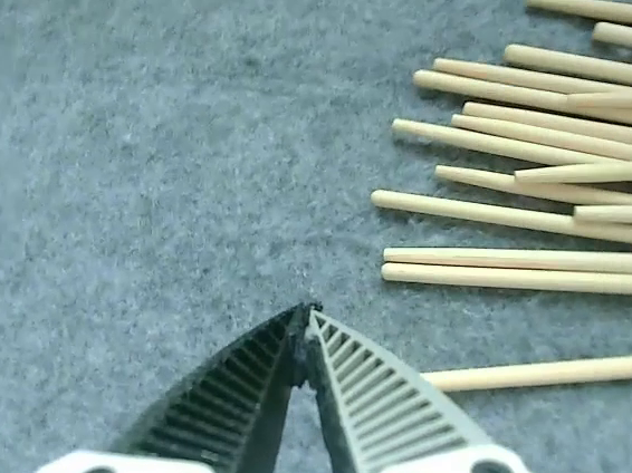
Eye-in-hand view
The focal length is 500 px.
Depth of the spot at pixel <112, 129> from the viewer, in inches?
Around 8.7 in
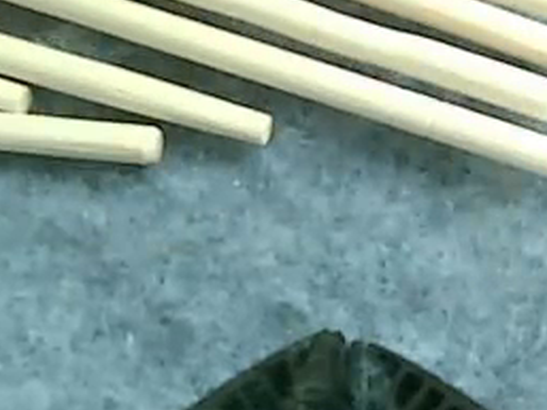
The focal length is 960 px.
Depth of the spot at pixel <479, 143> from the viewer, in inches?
Around 5.2 in
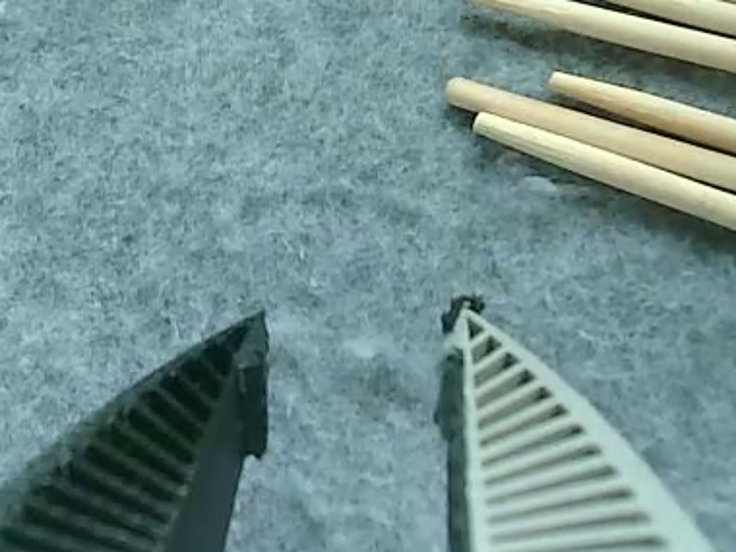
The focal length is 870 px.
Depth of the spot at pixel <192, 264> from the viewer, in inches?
Around 6.9 in
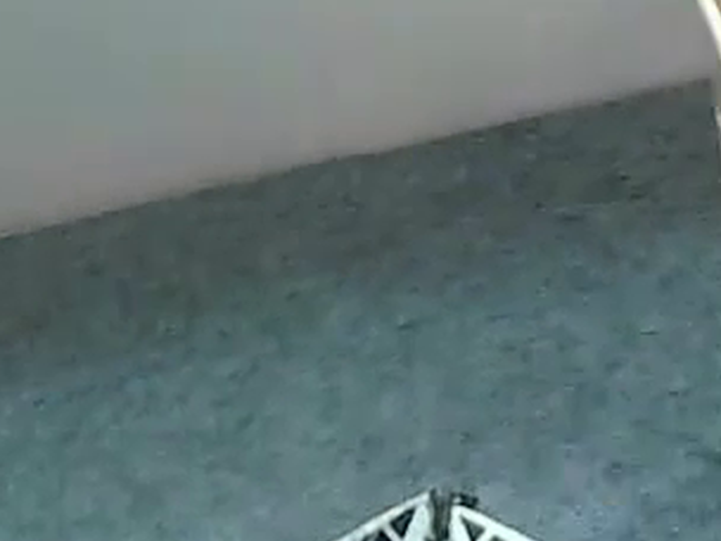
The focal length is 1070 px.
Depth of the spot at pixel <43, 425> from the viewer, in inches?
Around 17.3 in
